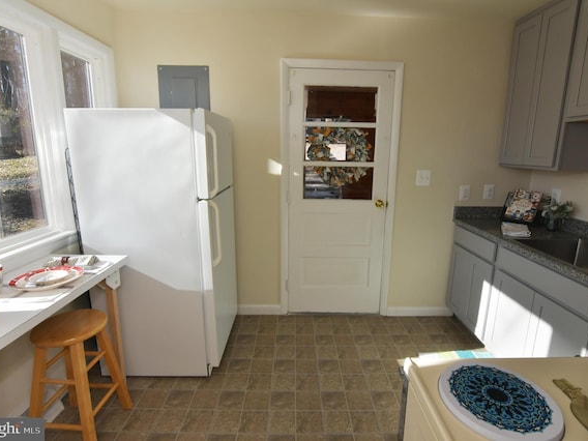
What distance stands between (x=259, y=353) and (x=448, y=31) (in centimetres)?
282

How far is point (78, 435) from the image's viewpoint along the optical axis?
1720mm

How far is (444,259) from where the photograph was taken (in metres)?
2.83

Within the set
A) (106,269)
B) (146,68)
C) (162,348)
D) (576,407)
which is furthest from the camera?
(146,68)

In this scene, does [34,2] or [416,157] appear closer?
[34,2]

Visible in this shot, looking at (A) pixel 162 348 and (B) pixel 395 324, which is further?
(B) pixel 395 324

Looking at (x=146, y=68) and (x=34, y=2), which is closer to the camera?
(x=34, y=2)

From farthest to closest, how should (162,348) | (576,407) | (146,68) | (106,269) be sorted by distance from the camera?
(146,68) → (162,348) → (106,269) → (576,407)

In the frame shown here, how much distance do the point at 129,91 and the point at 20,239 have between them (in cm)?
134

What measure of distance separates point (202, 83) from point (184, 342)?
74.1 inches

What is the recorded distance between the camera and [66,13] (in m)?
2.00

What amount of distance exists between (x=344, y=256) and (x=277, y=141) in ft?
3.70

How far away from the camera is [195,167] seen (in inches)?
72.6

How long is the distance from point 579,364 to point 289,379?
1622 millimetres

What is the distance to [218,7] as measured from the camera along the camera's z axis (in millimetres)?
2396

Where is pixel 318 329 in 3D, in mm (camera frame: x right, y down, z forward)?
(206, 910, 2714)

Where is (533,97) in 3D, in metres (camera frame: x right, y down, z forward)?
(1.69, -0.87, 2.25)

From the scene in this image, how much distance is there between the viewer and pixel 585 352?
1538 mm

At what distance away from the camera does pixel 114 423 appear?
179 cm

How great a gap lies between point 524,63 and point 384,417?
2608 mm

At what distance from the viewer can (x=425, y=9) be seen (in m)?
2.30

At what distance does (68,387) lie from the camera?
6.35 ft

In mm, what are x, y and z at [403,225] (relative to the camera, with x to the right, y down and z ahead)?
(940, 40, 2769)
